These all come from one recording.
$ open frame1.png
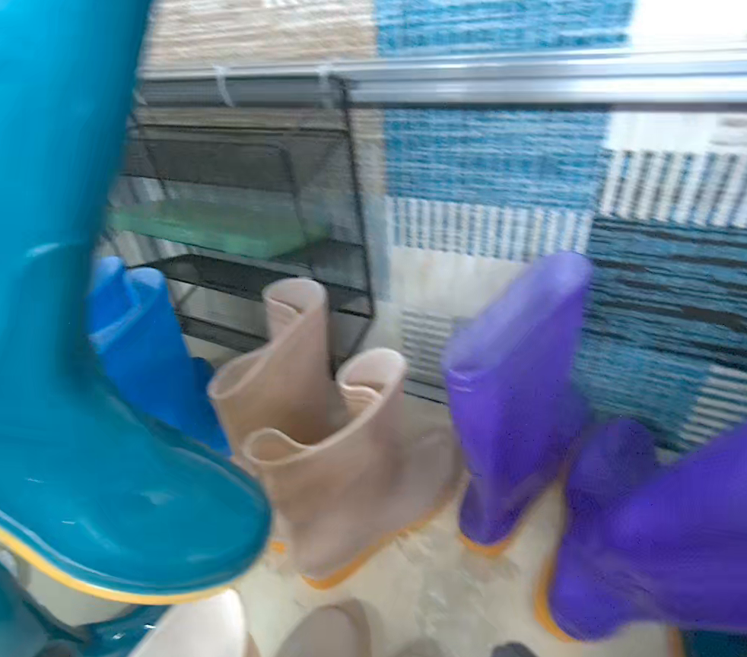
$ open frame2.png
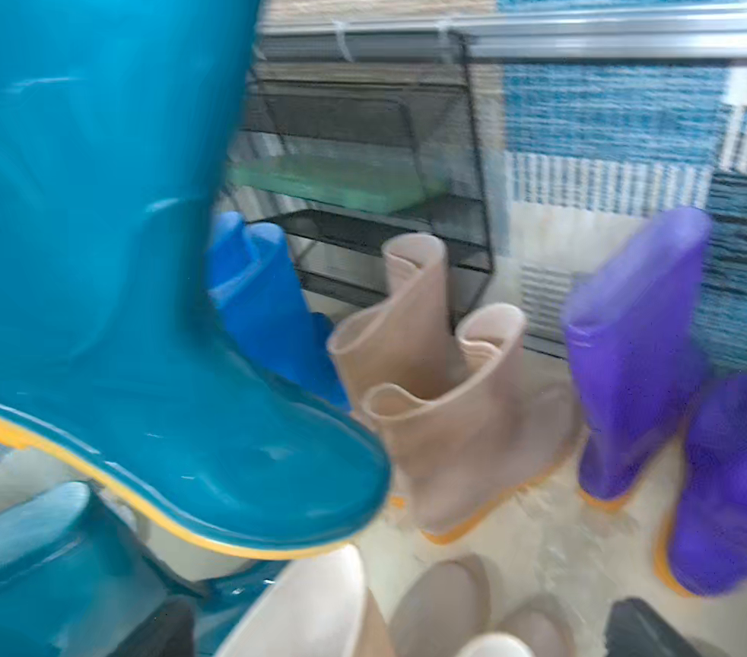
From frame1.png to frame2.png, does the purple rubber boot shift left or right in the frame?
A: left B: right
B
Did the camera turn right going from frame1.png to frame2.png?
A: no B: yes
A
